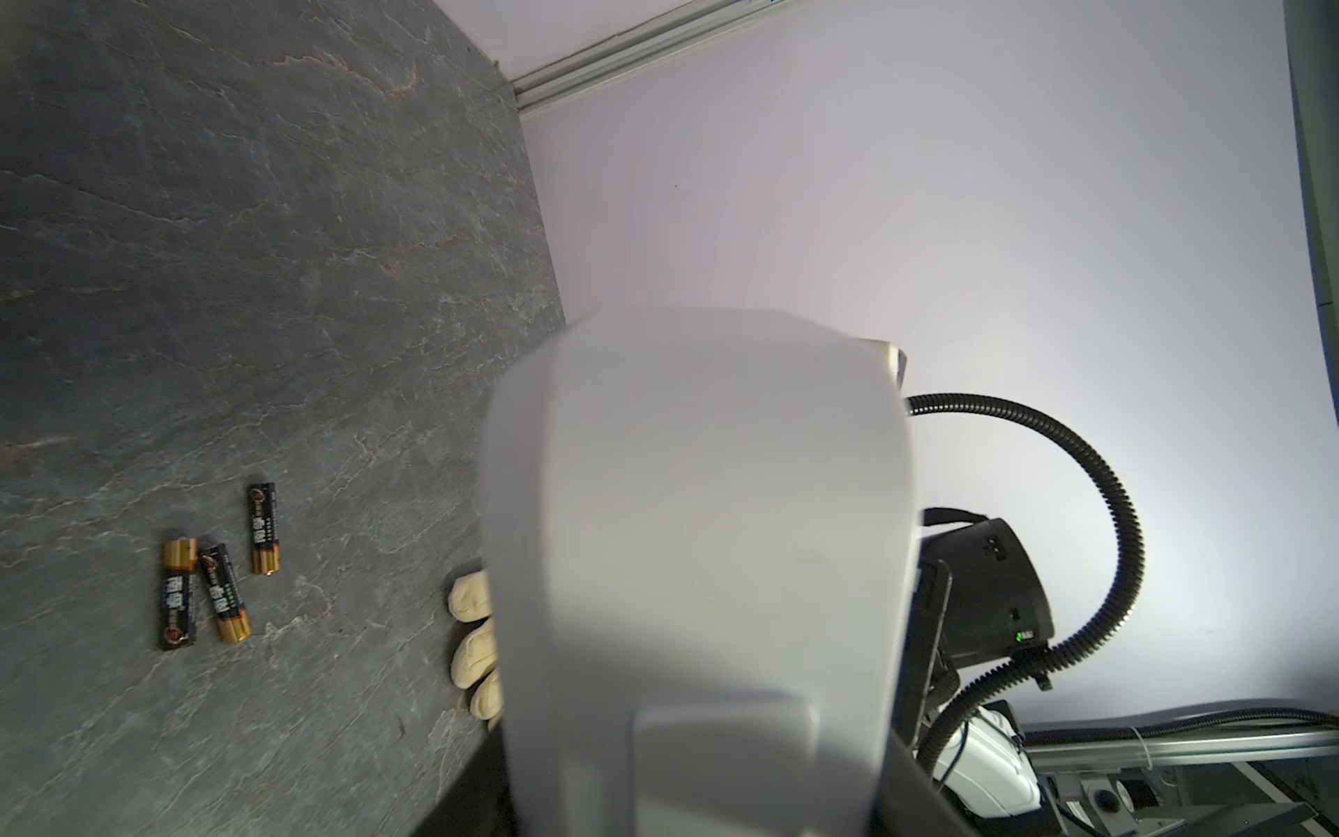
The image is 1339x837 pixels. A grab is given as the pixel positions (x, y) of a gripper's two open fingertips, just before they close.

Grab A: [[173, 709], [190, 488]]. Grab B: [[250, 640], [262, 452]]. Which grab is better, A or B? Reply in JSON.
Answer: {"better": "A", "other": "slips"}

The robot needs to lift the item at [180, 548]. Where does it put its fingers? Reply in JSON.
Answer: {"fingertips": [[110, 598], [264, 573]]}

